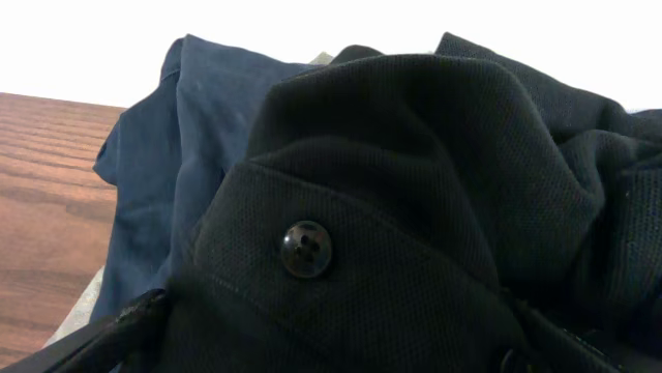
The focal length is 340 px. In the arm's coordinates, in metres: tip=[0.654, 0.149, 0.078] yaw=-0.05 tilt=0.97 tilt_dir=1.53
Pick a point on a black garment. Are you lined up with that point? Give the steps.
Black garment: at (378, 138)
Spot straight below the gripper: (330, 306)
Offset right in the image ≈ 0.011 m
Offset up in the image ≈ 0.034 m
Image right, in the arm's axes = (cos(yaw), sin(yaw)) = (cos(-0.05), sin(-0.05)) = (0.999, -0.050)
Image up, in the arm's axes = (-sin(yaw), cos(yaw)) = (0.050, 0.999)
Move = offset right · image right + offset up · image up = 0.011 · (0.999, -0.050) + 0.034 · (0.050, 0.999) = (0.013, 0.033) m
New position = tip + move = (0.654, 0.149) + (0.013, 0.033) = (0.667, 0.182) m
Distance to move = √(0.013² + 0.033²) = 0.035 m
Lined up (within 0.02 m)? 0.035 ≥ 0.02, so no
